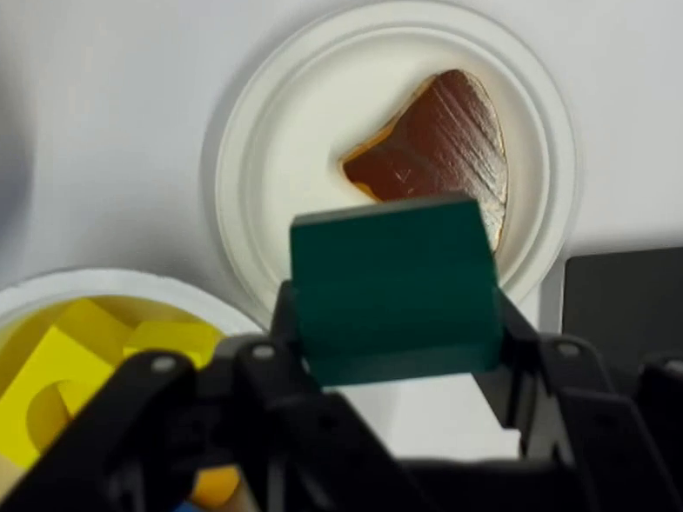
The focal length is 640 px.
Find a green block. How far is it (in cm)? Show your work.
Position in the image: (397, 285)
Edge pixels: (293, 301), (497, 280)
Size in pixels = sqrt((497 - 293)**2 + (301 - 280)**2) = 205 px
Real size ~ 4.4 cm
Distance = focal length * real size / size in pixels = 640 * 4.4 / 205 = 13.7 cm
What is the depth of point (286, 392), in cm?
10.6
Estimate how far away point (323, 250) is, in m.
0.143
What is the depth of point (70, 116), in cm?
26.3
